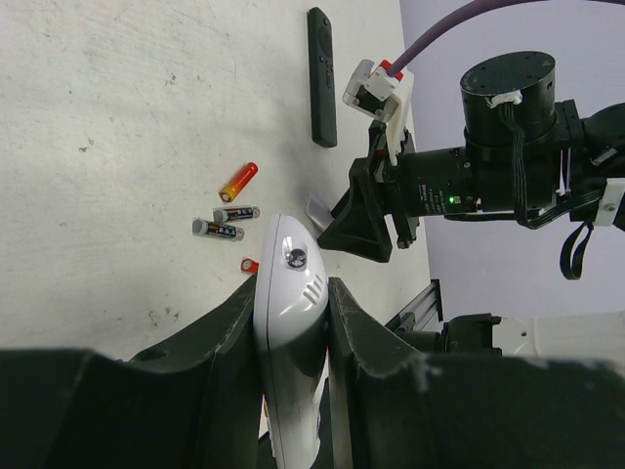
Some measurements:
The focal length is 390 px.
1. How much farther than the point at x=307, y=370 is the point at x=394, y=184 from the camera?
186 millimeters
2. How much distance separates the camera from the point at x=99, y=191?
200 millimeters
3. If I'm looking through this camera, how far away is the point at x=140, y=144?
224 millimeters
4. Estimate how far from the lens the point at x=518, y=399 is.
31 millimeters
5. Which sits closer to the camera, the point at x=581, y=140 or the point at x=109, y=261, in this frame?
The point at x=109, y=261
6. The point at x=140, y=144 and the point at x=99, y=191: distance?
40 millimeters
